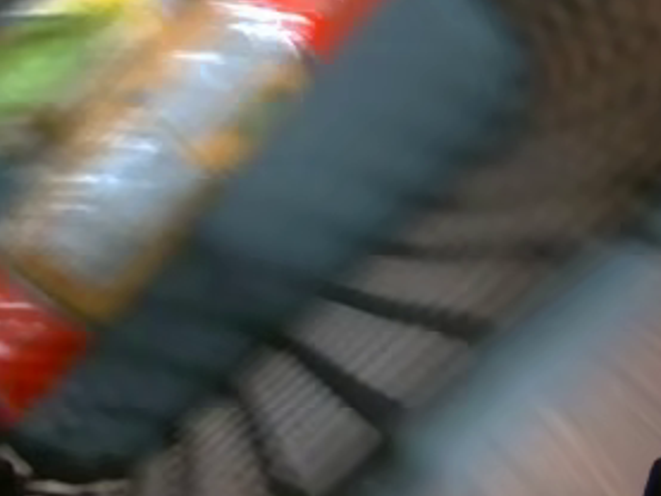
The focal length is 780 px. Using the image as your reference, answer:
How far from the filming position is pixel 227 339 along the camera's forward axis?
425 millimetres

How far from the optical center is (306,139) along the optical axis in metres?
0.439

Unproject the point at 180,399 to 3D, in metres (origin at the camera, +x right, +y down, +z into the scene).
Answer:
(-0.081, 0.082, 0.420)

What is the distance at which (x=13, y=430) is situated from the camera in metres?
0.396

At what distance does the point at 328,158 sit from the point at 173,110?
95 millimetres

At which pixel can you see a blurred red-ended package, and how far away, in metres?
[137, 132], 0.384 metres

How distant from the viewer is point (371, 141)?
442 millimetres

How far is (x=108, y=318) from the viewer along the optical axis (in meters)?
0.410

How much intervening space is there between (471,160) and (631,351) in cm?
16.0

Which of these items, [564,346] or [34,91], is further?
[34,91]

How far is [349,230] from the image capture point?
1.435ft

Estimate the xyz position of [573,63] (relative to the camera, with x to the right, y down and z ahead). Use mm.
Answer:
(129, -98, 410)

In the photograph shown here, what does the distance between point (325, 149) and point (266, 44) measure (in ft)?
0.227

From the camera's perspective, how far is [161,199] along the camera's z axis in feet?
1.294

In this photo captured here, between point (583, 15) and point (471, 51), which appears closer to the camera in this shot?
point (583, 15)

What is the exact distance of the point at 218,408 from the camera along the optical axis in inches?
15.45

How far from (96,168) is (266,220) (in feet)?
0.321
